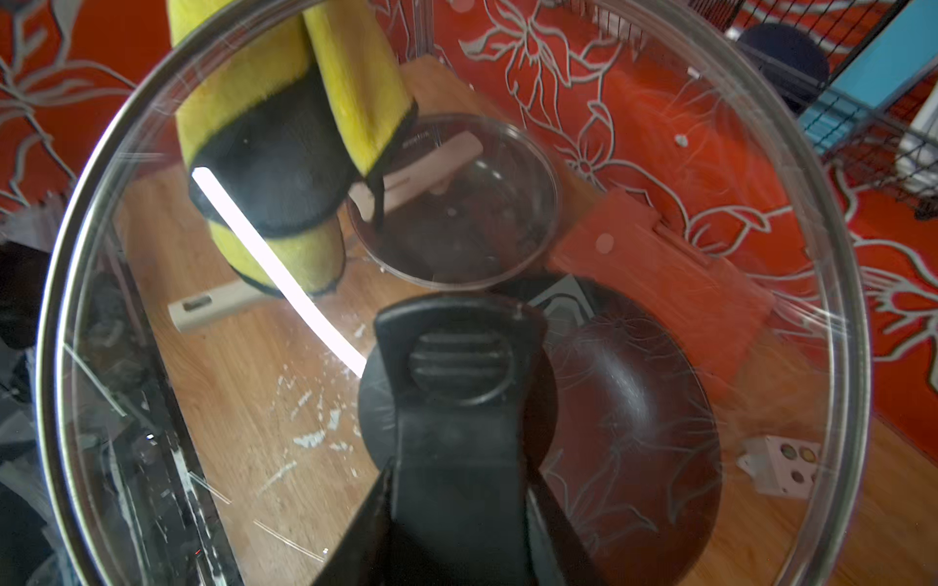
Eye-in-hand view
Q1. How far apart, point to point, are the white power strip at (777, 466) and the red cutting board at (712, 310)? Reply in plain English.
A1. The distance from the white power strip at (777, 466) to the red cutting board at (712, 310) is 17.7 cm.

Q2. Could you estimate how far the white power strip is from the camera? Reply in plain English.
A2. In camera coordinates, the white power strip has a depth of 37.6 cm.

